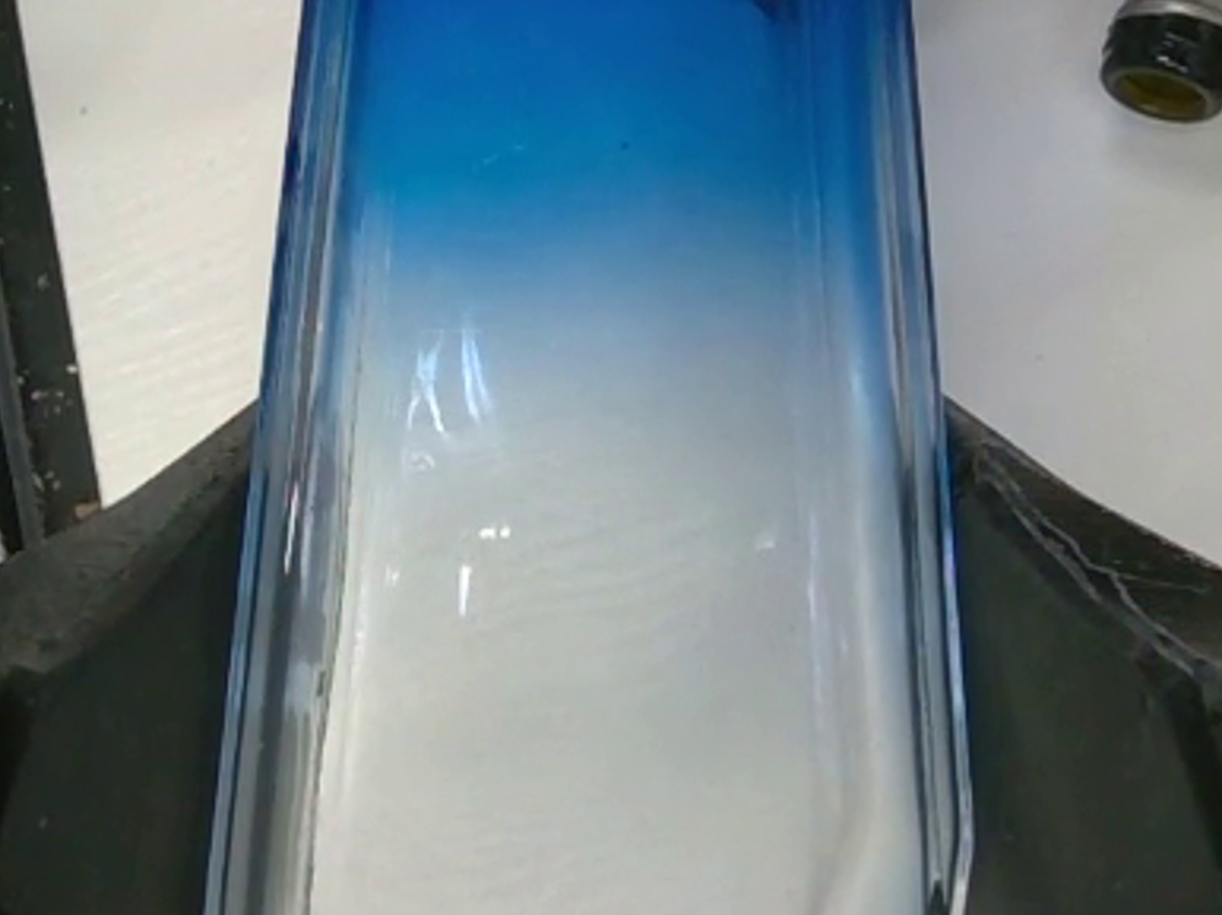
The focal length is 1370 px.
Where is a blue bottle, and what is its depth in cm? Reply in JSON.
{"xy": [593, 745], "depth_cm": 10.7}
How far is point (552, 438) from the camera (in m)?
0.115
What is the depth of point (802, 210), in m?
0.122
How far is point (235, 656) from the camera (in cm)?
10.5
